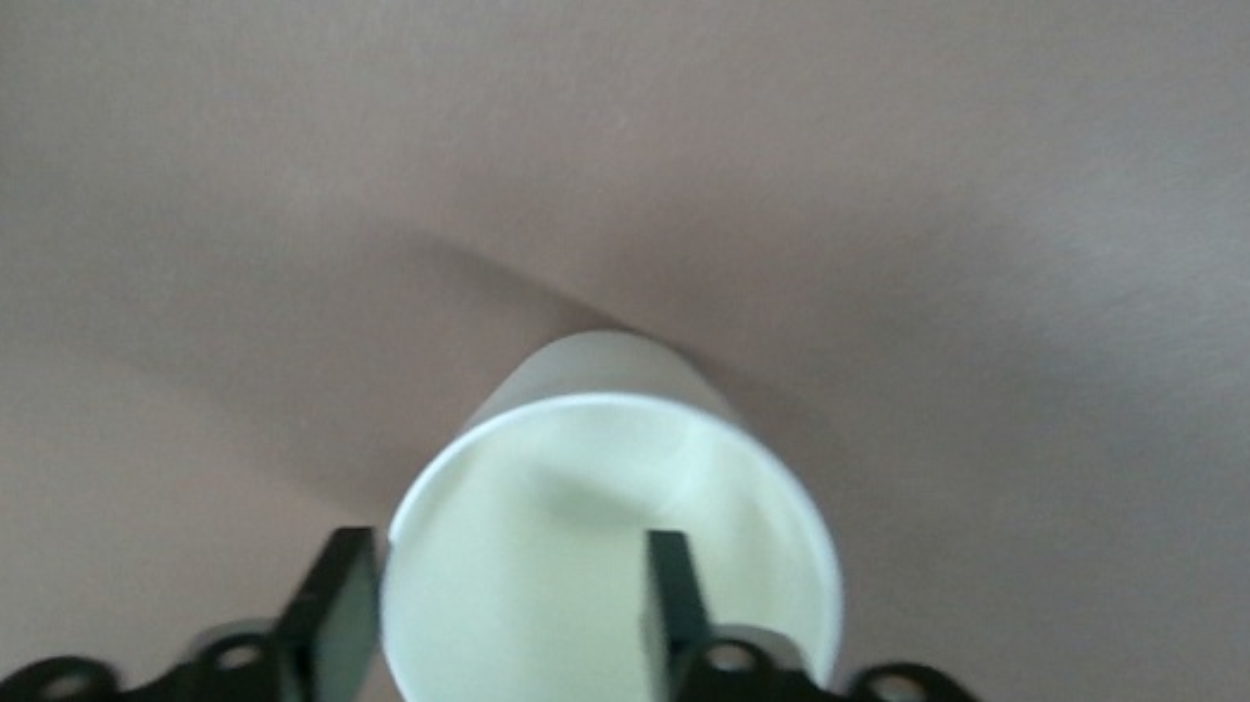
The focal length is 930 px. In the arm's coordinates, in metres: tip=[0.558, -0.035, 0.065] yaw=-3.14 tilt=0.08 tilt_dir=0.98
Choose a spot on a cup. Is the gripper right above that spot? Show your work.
Cup: at (601, 443)
Going straight down, the gripper lands at: (537, 461)
Offset right in the image ~ 0.017 m
Offset up in the image ~ 0.004 m
Image right, in the arm's axes = (cos(yaw), sin(yaw)) = (cos(-3.14), sin(-3.14)) = (-1.000, -0.002)
Image up, in the arm's axes = (-sin(yaw), cos(yaw)) = (0.002, -1.000)
Move = offset right * image right + offset up * image up = 0.017 * (-1.000, -0.002) + 0.004 * (0.002, -1.000) = (-0.017, -0.004) m
Target = tip + move = (0.558, -0.035) + (-0.017, -0.004) = (0.541, -0.039) m
Length of the move = sqrt((-0.017)**2 + (-0.004)**2) = 0.017 m
Lined up (within 0.02 m)? 0.017 < 0.02, so yes
